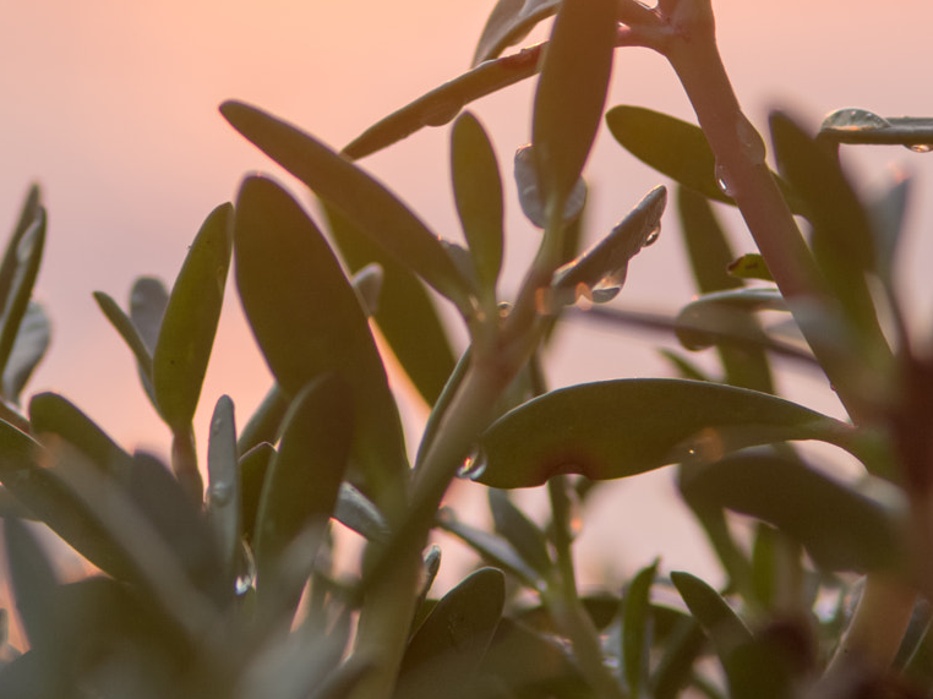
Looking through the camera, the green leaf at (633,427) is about 18.5 centimeters away.
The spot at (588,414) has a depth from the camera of 18.3 centimeters.
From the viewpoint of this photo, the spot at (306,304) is 18.8 centimeters away.
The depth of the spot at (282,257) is 18.7 centimeters.
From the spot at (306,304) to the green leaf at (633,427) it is 2.9 centimeters.
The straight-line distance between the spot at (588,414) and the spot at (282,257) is 2.8 centimeters.
